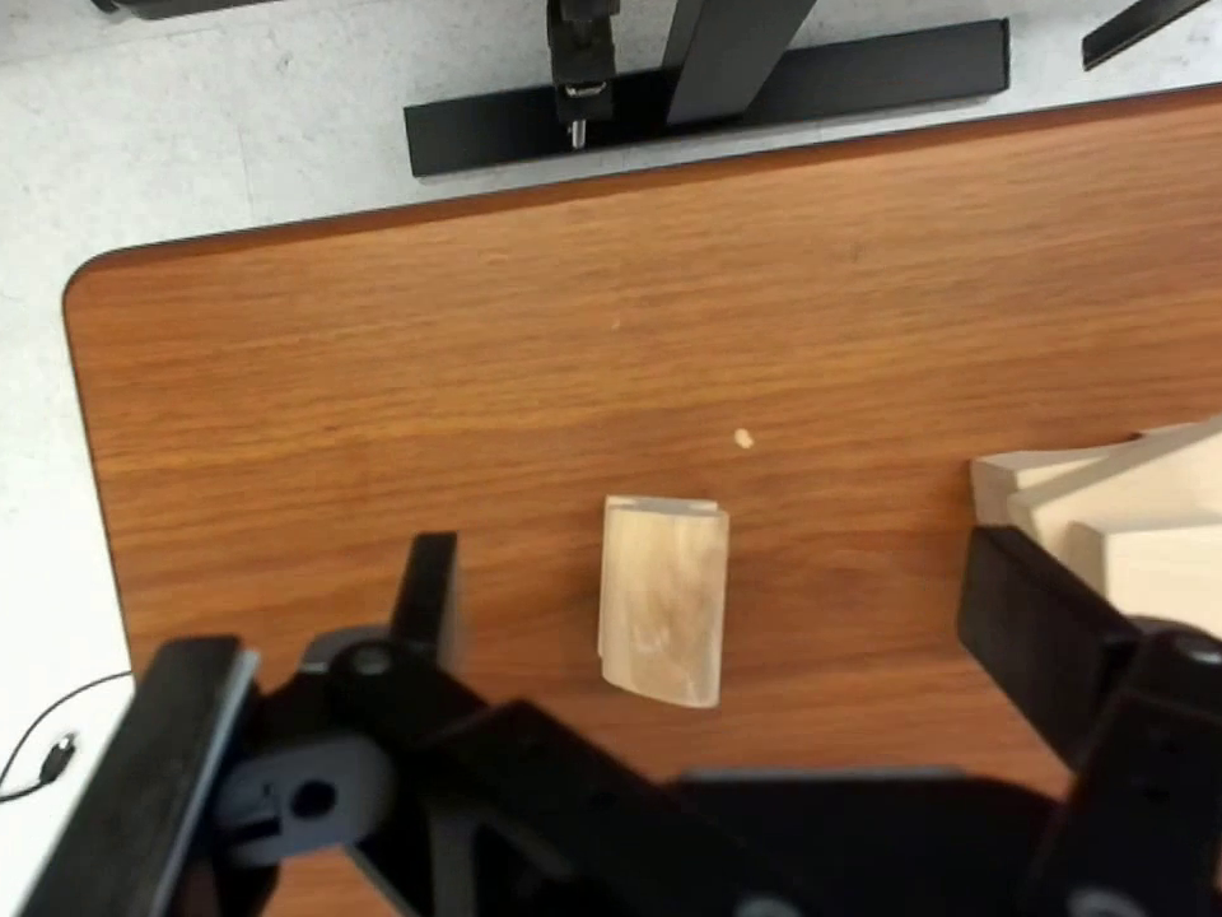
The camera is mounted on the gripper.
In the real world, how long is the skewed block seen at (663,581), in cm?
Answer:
5.4
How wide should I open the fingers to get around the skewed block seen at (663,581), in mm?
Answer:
35
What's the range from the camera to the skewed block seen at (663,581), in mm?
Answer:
250
